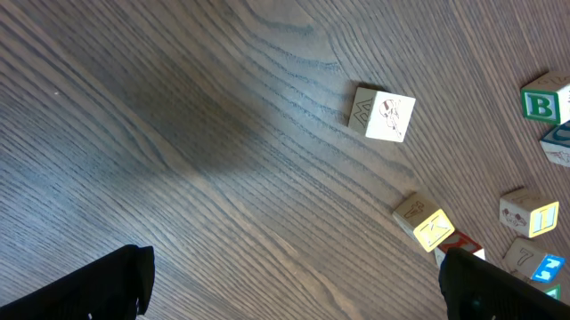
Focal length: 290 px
the cream cube at pixel x=380, y=115 est. width: 1.5 inches.
the cream cube at pixel x=380, y=115 observed depth: 7.5 inches.
